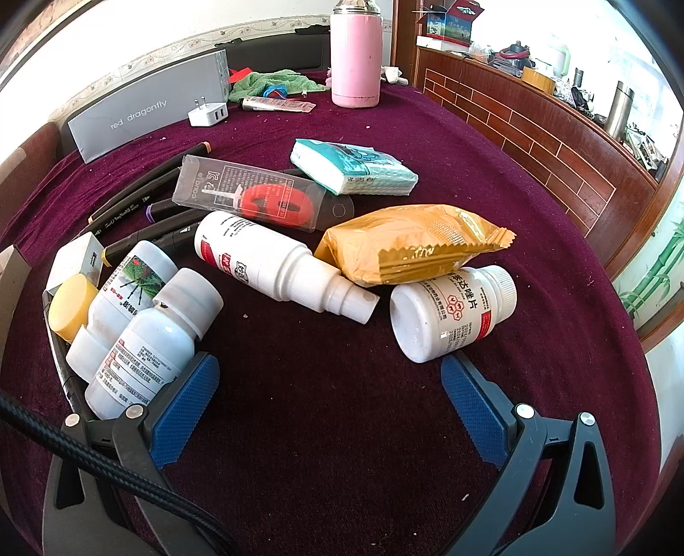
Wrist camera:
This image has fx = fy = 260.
- Say which is nearer to the lens: the green cloth at (273, 81) or the teal tissue pack at (355, 171). Format: JSON
- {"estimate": "teal tissue pack"}
- What depth would a depth sensor at the camera report for the white pill bottle at (449, 312) in centimetres? Format: JSON
- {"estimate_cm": 9.2}
- Estimate depth: the white spray bottle at (273, 265). Give it in centimetres. Format: JSON
- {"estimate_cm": 11.1}
- Is the separation between the pink flask at (357, 60) and the camera under 10 centimeters? Format: JSON
- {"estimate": false}
- Estimate depth: the surface at (274, 144). Give it in centimetres. Format: JSON
- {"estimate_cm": 23.4}
- Which is the closer of the two, the white charger at (207, 116) or the yellow packet at (411, 244)? Format: JSON
- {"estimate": "yellow packet"}
- What's farther from the viewpoint: the surface at (384, 60) or the surface at (217, 81)? Format: JSON
- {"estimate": "surface at (384, 60)"}
- Which is further into the scene, the grey box at (149, 107) or the surface at (346, 334)? Format: JSON
- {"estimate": "grey box at (149, 107)"}
